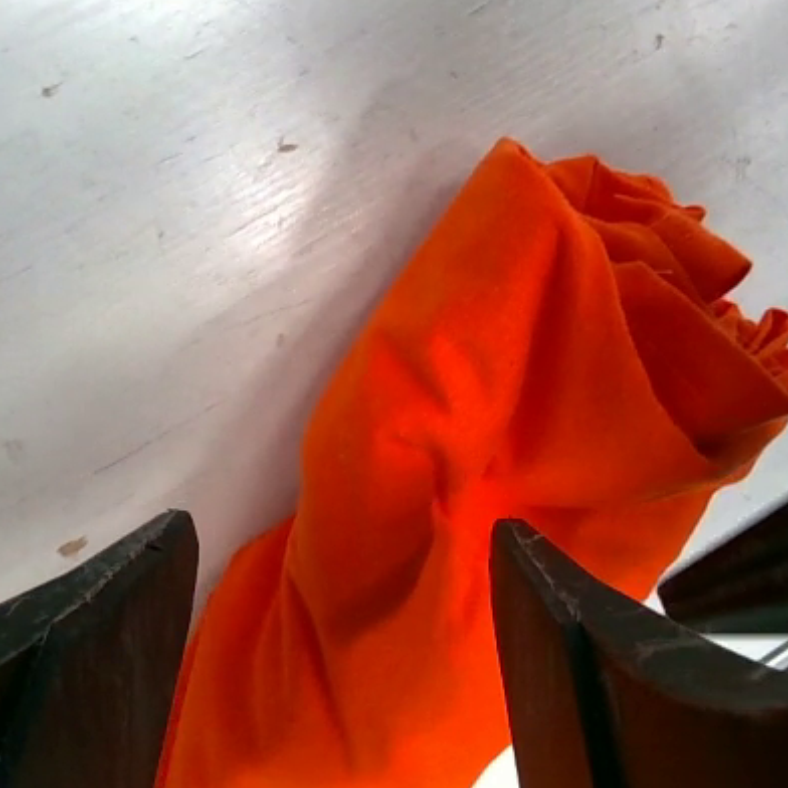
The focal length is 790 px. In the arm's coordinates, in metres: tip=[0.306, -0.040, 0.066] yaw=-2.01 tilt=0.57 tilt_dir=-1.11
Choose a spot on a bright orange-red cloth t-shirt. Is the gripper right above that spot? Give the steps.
Bright orange-red cloth t-shirt: at (555, 372)
Where the gripper would land: (328, 515)
Offset right in the image ≈ 0.043 m
Offset up in the image ≈ 0.027 m
Image right, in the arm's axes = (cos(yaw), sin(yaw)) = (cos(-2.01), sin(-2.01)) = (-0.425, -0.905)
Image up, in the arm's axes = (-sin(yaw), cos(yaw)) = (0.905, -0.425)
Move = offset right × image right + offset up × image up = 0.043 × (-0.425, -0.905) + 0.027 × (0.905, -0.425) = (0.006, -0.050) m
Goal = tip + move = (0.306, -0.040) + (0.006, -0.050) = (0.312, -0.090) m
Length of the move = √(0.006² + (-0.050)²) = 0.050 m
Lined up (within 0.02 m)? 0.050 ≥ 0.02, so no
